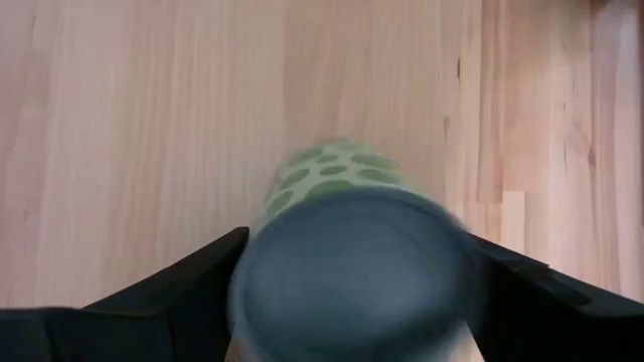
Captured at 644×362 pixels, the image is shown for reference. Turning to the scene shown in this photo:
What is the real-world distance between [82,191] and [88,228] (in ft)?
0.060

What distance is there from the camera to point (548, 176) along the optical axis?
318 millimetres

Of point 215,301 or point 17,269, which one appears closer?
point 215,301

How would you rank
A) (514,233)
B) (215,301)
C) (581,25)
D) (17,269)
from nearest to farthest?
(215,301)
(17,269)
(514,233)
(581,25)

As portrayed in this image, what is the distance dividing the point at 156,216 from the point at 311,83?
10.0 centimetres

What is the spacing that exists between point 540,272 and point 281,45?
147mm

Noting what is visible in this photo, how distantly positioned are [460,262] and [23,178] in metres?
0.193

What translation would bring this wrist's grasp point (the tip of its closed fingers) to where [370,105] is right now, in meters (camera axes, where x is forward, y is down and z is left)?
(0.056, -0.058, -0.016)

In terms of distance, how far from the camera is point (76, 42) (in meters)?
0.162

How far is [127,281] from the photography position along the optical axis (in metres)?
0.151

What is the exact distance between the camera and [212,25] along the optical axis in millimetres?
166

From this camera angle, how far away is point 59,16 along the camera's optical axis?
0.163 metres

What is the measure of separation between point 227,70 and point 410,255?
128 mm

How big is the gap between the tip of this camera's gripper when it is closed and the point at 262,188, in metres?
0.064

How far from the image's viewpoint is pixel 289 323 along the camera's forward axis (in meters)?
0.086

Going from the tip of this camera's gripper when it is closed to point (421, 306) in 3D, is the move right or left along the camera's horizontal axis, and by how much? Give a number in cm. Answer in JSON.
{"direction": "right", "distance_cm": 1.8}

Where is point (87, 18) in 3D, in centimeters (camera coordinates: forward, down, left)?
(16.4, -8.4, 11.8)

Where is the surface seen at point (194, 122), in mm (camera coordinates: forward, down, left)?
(160, -30, 61)

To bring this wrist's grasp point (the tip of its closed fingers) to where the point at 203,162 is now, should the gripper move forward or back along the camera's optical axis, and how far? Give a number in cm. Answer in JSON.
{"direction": "forward", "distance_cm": 4.9}

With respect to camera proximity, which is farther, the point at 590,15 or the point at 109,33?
the point at 590,15

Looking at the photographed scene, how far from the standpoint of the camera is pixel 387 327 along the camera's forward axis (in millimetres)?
89

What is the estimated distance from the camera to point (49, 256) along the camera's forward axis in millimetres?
151

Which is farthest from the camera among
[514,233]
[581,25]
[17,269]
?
[581,25]

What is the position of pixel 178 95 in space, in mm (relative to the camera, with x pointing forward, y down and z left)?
(161, -44, 70)

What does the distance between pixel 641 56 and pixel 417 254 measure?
1.374ft

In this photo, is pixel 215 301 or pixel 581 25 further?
pixel 581 25

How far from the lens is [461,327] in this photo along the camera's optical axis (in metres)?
0.091
